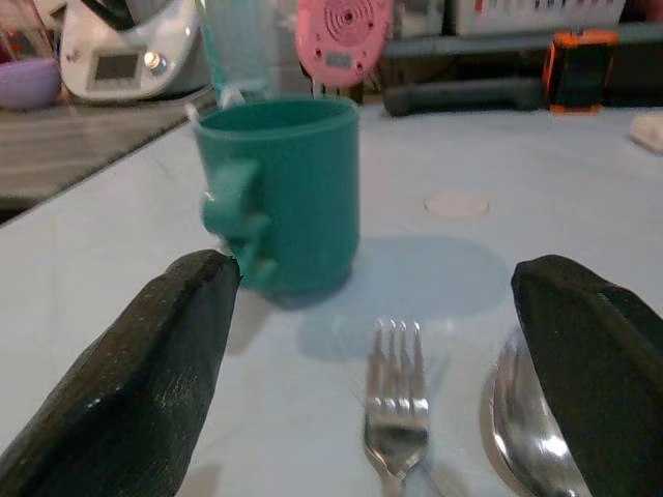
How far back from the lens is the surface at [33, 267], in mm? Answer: 272 mm.
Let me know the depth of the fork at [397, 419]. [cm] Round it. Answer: 15 cm.
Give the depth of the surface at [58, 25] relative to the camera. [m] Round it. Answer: 0.90 m.
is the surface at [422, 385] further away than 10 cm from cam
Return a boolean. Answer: True
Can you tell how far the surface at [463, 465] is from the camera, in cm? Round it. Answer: 14 cm.
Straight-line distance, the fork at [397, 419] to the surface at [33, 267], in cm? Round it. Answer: 25 cm.
